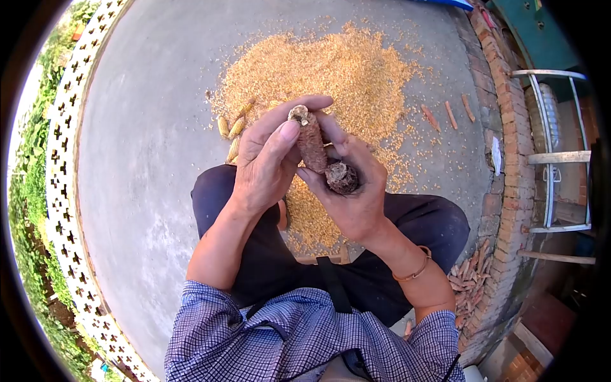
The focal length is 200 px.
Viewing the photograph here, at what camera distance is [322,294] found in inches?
13.82

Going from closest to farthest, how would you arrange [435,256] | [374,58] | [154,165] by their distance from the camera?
[435,256] < [374,58] < [154,165]

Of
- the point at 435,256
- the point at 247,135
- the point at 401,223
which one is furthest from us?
the point at 401,223

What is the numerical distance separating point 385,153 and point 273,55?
0.647m

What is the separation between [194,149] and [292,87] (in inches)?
20.64

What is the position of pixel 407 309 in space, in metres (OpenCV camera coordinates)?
(0.223, 0.267, 0.330)

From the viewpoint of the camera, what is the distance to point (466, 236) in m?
0.263

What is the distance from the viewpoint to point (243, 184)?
18.2 cm

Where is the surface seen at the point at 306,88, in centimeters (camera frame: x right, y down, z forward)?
(0.2, -40.4, 71.3)

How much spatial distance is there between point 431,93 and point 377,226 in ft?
2.625

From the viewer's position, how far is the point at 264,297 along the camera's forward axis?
364 millimetres

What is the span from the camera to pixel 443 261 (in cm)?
27.4

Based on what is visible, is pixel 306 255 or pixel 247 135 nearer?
pixel 247 135

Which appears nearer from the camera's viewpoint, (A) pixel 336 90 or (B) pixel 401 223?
(B) pixel 401 223

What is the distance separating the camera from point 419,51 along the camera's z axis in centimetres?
64.6

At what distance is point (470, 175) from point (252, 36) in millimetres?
1235

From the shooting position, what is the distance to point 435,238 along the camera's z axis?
0.283 metres

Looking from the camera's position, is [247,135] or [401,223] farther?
[401,223]

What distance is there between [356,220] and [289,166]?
0.095m

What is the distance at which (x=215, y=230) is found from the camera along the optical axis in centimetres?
23.5

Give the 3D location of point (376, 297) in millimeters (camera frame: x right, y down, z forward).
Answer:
(144, 221, 339)

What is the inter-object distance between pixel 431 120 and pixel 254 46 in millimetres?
875

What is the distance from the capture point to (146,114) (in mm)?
831
